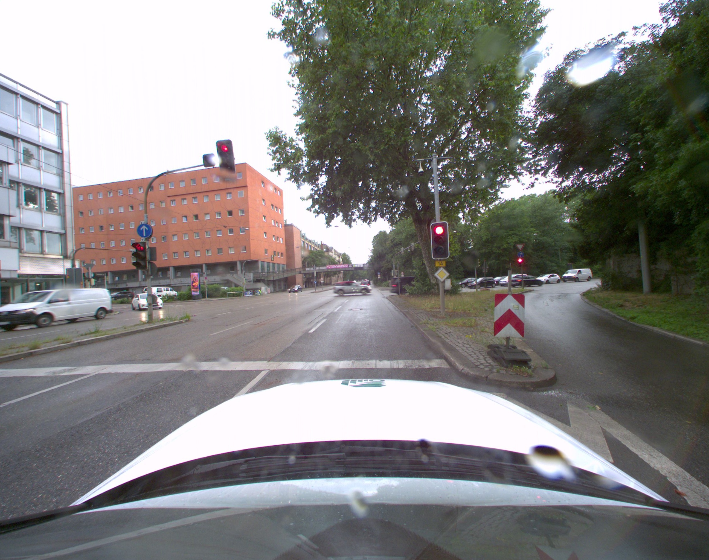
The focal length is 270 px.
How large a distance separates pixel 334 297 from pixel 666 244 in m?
23.0

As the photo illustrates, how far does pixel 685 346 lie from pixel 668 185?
13.5 feet

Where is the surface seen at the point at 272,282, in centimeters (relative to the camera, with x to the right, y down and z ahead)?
(-2139, 99, 6519)

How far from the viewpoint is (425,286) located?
2250 centimetres

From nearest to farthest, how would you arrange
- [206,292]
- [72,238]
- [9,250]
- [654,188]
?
[654,188] → [9,250] → [72,238] → [206,292]

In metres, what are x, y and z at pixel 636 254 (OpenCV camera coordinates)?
(18.46, -1.56, 17.65)

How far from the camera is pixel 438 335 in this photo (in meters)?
6.68

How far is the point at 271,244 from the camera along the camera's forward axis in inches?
2573

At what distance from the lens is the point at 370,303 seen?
1797 cm

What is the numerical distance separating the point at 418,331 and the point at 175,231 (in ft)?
224

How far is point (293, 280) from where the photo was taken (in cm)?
7846

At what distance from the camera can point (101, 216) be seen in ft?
205

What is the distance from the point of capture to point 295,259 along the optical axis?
79.4 metres

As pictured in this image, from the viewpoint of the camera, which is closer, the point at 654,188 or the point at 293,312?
the point at 654,188

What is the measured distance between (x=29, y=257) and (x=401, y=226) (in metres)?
51.5

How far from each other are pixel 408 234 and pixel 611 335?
51271mm

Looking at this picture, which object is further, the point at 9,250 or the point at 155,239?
the point at 155,239

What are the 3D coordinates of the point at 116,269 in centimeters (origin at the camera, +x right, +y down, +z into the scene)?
(-5648, -213, 6181)

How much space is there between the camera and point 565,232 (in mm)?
56023

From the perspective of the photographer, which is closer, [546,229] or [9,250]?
[9,250]

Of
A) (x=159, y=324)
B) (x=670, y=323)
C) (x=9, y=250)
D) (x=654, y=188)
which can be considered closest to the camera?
(x=654, y=188)

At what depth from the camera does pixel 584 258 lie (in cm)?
2175

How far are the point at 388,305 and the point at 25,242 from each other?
2880 cm
